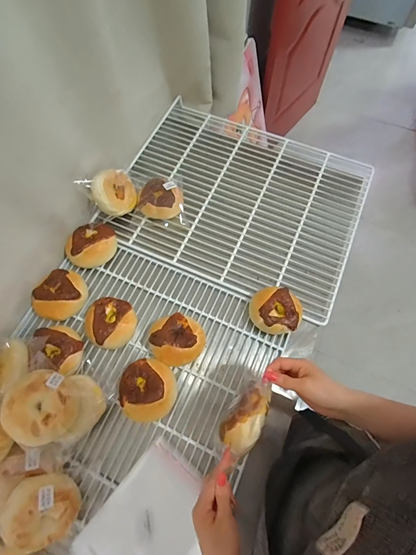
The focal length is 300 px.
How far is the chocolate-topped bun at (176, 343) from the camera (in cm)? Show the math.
Opposite edges: (147, 339), (205, 339)
Real span ≈ 11.9 cm
Span in pixels = 205 - 147 = 58 px
Depth = focal length · real span / span in pixels = 300 · 11.9 / 58 = 61.6 cm
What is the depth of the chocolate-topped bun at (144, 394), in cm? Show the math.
Opposite edges: (147, 358), (147, 423)
Real span ≈ 12.4 cm
Span in pixels = 423 - 358 = 65 px
Depth = focal length · real span / span in pixels = 300 · 12.4 / 65 = 57.2 cm
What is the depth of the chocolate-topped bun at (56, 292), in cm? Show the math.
Opposite edges: (31, 295), (88, 295)
Real span ≈ 12.3 cm
Span in pixels = 88 - 31 = 57 px
Depth = focal length · real span / span in pixels = 300 · 12.3 / 57 = 64.7 cm
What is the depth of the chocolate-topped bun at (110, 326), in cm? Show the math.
Opposite edges: (84, 322), (137, 322)
Real span ≈ 11.1 cm
Span in pixels = 137 - 84 = 53 px
Depth = focal length · real span / span in pixels = 300 · 11.1 / 53 = 62.8 cm
